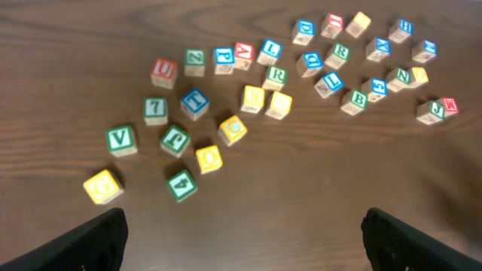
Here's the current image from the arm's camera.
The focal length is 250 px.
Q1. Does moving the yellow block at pixel (233, 127) a short way to the left in the image take it farther from the small wooden cube at pixel (121, 139)?
A1. no

Q2. If a bug swapped left and right in a detector, which object would it wrongly call the left one, the yellow-faced cube at pixel (102, 187) or the yellow block at pixel (233, 127)?
A2. the yellow block

Q3. If only the right half of the picture were blacked out, would the small wooden cube at pixel (121, 139) be mostly blacked out too?
A3. no

Q4. Rotate this image 180 degrees: would the yellow block at pixel (233, 127) then appear higher than the yellow-faced cube at pixel (102, 187)?
A4. no

Q5. If the robot's leftward approach in the camera view was meant to end in line with the yellow-faced cube at pixel (102, 187), which error did it make, overshot or stopped short?
A5. stopped short

